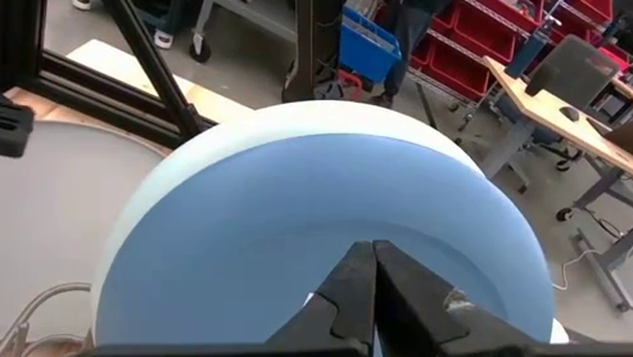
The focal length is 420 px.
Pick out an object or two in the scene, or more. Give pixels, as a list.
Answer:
- blue plates [326, 229]

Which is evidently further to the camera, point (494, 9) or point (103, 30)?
point (494, 9)

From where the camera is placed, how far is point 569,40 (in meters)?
2.97

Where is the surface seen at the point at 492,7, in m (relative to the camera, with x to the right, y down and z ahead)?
(1.393, -1.356, 3.244)

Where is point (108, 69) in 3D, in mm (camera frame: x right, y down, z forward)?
(-310, -162, 627)

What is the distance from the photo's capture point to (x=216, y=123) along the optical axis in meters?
0.61

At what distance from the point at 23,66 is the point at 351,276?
1.890 ft

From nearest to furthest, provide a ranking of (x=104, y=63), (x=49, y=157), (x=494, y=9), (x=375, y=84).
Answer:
(x=49, y=157), (x=104, y=63), (x=375, y=84), (x=494, y=9)

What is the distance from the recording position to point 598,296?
2451mm

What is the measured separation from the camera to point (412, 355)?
2.62 inches

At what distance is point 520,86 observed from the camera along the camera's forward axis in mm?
2184

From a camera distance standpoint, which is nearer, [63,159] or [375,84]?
[63,159]

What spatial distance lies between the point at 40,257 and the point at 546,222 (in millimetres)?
3203

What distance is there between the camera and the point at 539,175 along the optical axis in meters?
3.59

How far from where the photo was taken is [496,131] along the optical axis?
3.71 meters

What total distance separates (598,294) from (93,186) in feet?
9.48

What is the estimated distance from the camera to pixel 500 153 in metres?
2.32

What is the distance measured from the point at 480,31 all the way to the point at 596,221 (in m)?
1.82
